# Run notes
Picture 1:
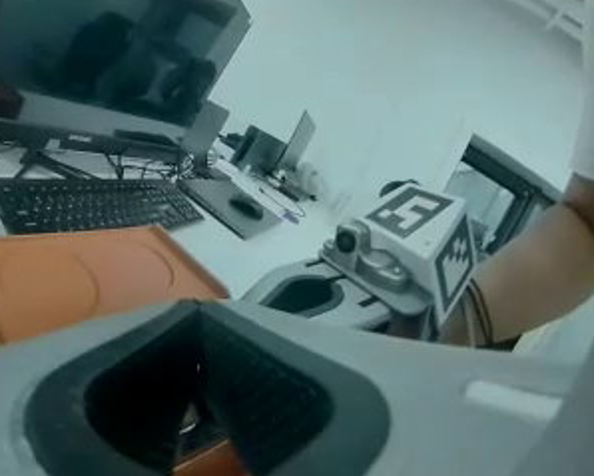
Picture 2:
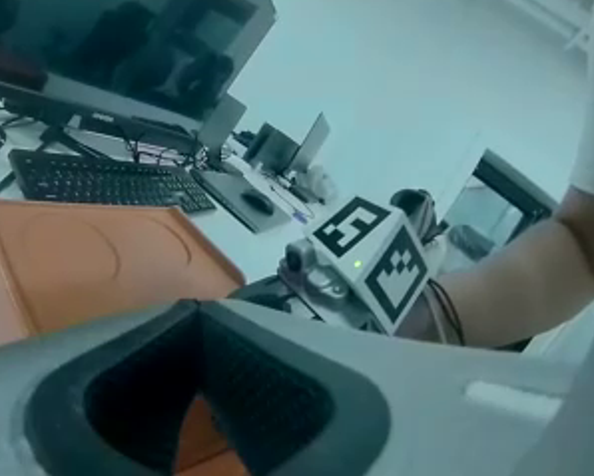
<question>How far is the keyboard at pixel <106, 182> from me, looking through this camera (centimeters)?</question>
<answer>~38.2 cm</answer>
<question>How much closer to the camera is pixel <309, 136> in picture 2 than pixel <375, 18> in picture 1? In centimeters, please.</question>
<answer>49.8 cm</answer>
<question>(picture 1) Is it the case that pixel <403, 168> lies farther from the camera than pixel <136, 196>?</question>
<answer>yes</answer>
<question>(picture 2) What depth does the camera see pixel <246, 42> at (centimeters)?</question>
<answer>~54.4 cm</answer>
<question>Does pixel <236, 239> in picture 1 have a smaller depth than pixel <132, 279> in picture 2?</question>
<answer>no</answer>
